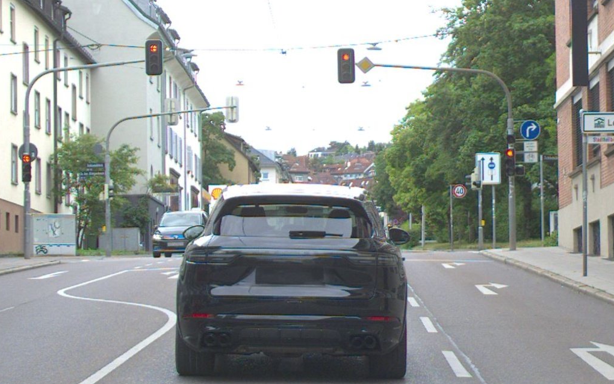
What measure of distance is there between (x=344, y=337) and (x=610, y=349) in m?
6.45

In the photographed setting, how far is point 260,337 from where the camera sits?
16625 millimetres

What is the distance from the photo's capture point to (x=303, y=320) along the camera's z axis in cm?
1659

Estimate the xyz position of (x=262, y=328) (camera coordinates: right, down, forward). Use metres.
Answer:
(-0.35, 1.09, 16.54)

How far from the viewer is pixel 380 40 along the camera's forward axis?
202ft

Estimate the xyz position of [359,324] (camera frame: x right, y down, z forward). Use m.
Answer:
(0.42, 1.06, 16.60)

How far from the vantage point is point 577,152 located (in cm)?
6776

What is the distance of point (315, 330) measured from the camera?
651 inches

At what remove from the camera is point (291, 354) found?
16.7 meters

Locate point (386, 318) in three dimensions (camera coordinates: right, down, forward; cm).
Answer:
(64, 101, 1659)

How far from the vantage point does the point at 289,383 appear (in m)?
17.5

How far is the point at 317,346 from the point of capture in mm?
16735

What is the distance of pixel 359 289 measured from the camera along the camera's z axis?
16.5m
